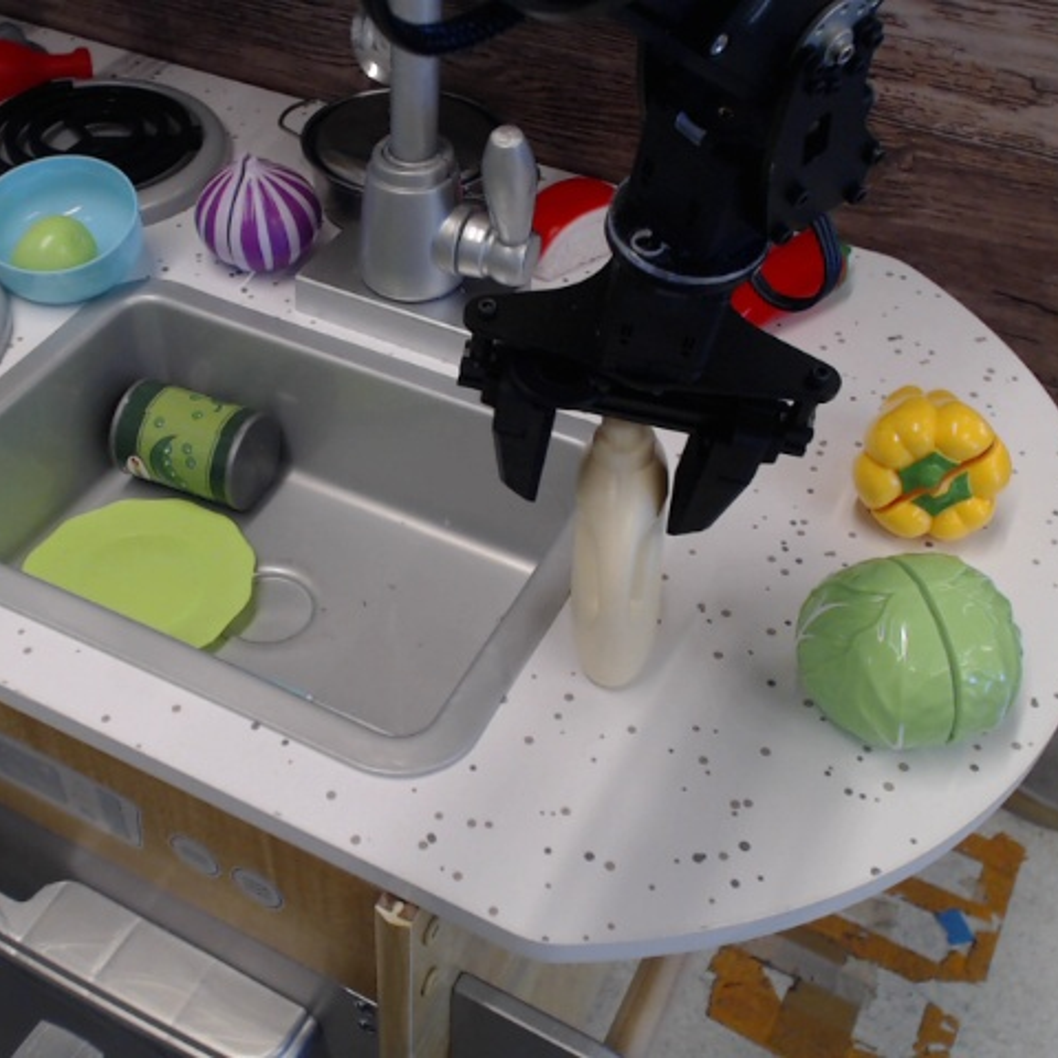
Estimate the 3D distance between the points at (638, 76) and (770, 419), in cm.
10.8
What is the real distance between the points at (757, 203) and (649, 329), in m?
0.05
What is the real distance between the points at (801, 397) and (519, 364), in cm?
7.6
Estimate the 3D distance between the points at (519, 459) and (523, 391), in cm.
3.0
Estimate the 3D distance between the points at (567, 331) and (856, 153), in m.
0.09
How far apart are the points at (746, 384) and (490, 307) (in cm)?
7.1
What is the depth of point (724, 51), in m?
0.24
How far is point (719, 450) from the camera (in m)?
0.37
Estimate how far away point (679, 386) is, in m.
0.35
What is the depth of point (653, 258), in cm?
31.6
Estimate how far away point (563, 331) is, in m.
0.36
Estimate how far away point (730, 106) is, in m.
0.30
